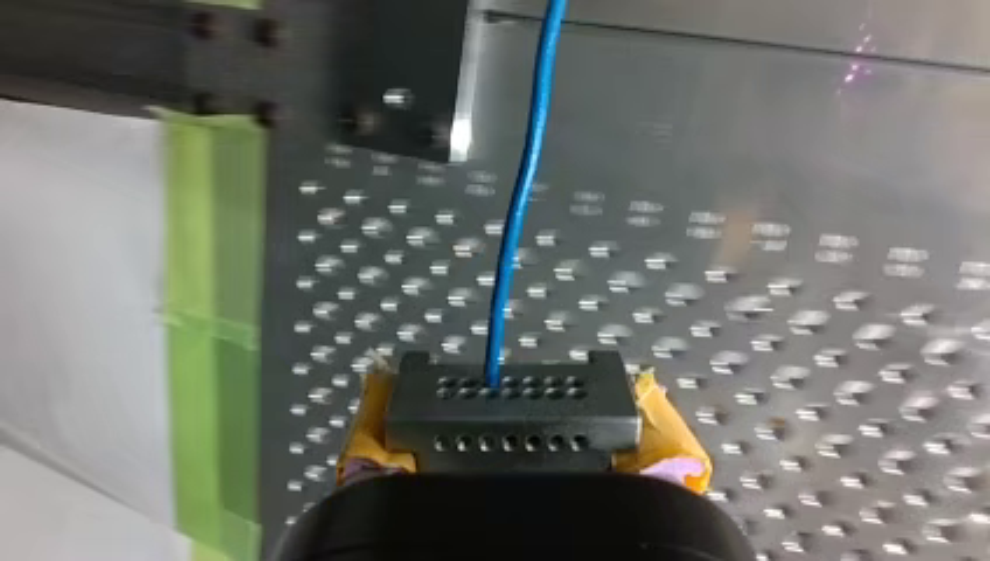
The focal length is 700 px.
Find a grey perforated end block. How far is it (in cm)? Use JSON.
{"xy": [545, 424], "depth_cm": 11.0}
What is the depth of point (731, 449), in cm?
25.1
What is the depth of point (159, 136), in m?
0.298
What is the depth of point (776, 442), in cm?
24.4
